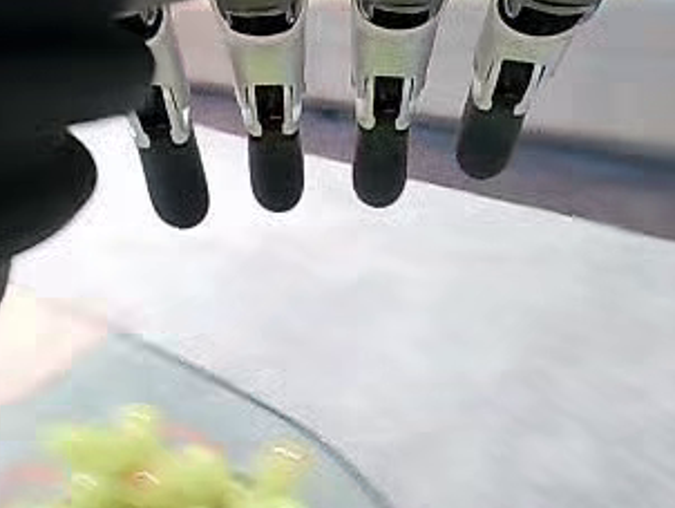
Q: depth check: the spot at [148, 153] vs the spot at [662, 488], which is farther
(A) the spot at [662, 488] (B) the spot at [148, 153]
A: A
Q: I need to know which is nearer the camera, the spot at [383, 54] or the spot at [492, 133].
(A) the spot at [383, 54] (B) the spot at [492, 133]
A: A
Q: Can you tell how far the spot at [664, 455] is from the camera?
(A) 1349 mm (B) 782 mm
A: B
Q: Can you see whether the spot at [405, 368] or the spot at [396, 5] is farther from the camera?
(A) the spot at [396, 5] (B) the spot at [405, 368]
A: B
